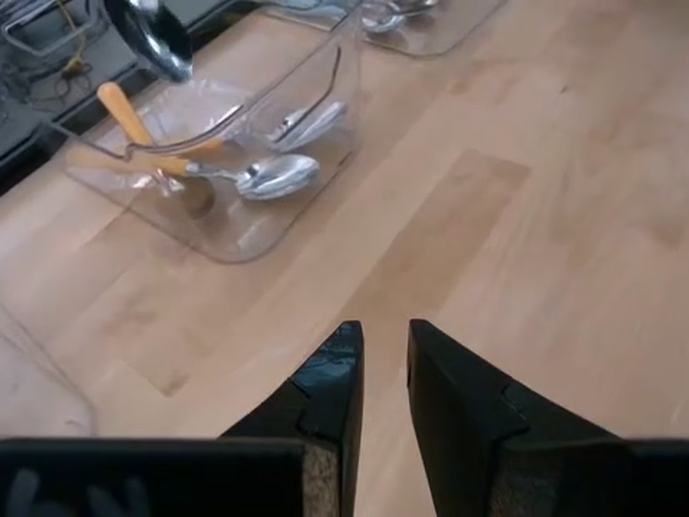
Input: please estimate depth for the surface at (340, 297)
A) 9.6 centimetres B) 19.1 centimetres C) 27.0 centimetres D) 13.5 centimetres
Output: C
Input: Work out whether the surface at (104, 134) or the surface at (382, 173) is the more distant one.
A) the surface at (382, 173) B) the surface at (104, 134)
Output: B
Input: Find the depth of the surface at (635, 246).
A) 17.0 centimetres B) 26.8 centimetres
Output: B
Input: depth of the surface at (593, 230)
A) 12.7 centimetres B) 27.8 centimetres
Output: B
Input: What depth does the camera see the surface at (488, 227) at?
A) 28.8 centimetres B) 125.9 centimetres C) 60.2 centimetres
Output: A
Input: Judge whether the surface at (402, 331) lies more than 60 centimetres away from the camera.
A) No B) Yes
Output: A
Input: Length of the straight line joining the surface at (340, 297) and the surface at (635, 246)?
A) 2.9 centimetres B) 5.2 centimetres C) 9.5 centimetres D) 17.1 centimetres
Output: D
